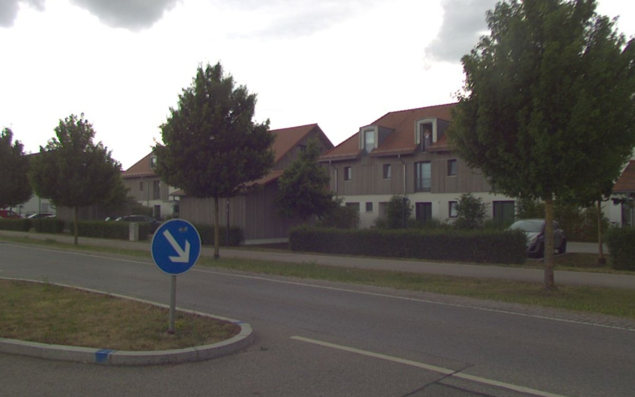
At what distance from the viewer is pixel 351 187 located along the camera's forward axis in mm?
42415

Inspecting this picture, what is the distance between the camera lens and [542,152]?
10.2 meters

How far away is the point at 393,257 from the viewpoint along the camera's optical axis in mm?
21429

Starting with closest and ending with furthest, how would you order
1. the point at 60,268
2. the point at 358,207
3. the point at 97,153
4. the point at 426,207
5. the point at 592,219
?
the point at 60,268
the point at 97,153
the point at 592,219
the point at 426,207
the point at 358,207

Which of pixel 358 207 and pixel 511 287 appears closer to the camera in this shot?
pixel 511 287

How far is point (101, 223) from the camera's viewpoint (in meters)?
37.9

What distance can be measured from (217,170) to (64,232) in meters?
32.7

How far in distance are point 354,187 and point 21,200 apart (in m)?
24.3

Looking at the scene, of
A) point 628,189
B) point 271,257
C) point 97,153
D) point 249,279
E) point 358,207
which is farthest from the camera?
point 358,207

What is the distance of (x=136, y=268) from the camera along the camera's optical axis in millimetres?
13757

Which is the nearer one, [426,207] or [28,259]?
[28,259]

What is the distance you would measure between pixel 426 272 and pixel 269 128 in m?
7.39

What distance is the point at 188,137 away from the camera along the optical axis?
18.1m

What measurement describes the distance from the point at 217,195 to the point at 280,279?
6.70 m

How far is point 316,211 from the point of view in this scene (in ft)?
99.4

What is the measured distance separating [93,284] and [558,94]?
10173 mm

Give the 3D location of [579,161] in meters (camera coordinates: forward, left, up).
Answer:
(10.62, -5.17, 0.71)

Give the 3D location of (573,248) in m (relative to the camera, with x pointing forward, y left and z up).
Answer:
(26.78, -12.72, -2.42)

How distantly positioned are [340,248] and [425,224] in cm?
1449

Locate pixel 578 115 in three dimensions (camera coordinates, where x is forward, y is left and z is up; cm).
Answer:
(989, -480, 148)

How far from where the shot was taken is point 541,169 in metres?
10.7

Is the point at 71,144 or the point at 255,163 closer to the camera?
the point at 255,163

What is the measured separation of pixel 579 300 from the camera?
36.5ft
